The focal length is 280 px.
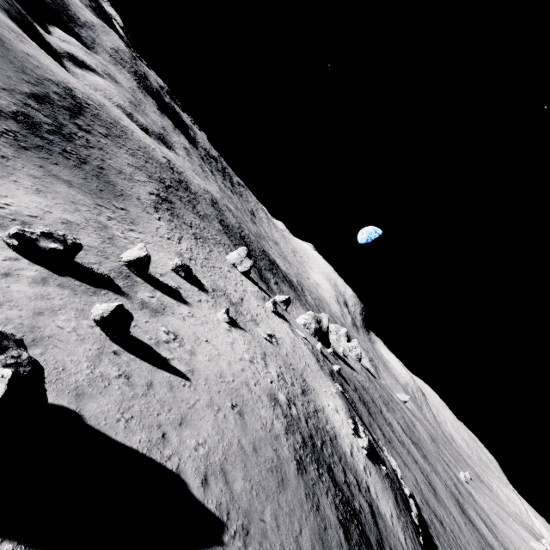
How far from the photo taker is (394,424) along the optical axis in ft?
237

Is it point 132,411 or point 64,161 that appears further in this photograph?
point 64,161

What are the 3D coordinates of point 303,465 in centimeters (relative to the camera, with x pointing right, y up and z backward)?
(165, -1092, -1578)

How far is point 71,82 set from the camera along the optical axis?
51.9 metres

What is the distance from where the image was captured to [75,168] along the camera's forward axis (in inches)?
1275

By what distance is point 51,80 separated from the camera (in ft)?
142

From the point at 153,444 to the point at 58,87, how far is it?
58.5 m

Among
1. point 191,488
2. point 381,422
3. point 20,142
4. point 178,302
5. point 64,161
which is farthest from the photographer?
point 381,422

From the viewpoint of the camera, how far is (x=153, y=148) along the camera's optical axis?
72875 mm

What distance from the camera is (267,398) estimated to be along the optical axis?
63.1ft

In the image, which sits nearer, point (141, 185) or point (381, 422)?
point (141, 185)

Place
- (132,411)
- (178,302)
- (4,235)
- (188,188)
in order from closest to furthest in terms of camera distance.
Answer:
(132,411) → (4,235) → (178,302) → (188,188)

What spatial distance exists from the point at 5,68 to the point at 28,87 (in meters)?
2.44

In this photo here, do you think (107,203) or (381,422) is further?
(381,422)

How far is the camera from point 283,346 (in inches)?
1417

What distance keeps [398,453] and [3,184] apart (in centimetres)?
6701

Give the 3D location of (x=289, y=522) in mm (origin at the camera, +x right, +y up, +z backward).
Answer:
(568, -9897, -11016)

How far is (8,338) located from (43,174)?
1104 inches

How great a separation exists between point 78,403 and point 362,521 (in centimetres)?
1830

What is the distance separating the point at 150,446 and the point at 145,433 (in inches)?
18.4

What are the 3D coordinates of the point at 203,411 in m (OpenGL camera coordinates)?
(-3.21, -6.10, -12.32)

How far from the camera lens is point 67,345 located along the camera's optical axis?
32.8ft

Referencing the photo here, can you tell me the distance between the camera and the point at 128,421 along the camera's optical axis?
897 cm
